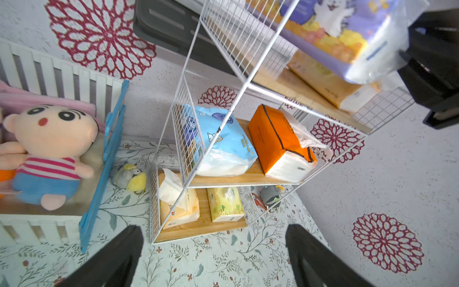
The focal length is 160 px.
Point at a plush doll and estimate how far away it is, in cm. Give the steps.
Pixel: (56, 132)
Edge pixels: (47, 104), (62, 205)
Apparent size = sqrt((62 - 47)^2 + (205 - 104)^2) = 102 px
Actual size: about 17.2 cm
Distance from the camera = focal length * actual size / apparent size = 160 * 17.2 / 102 = 27.0 cm
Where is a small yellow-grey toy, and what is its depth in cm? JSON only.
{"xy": [129, 178], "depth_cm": 40.5}
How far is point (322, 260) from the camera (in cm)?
6.9
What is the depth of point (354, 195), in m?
0.647
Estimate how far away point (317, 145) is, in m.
0.318
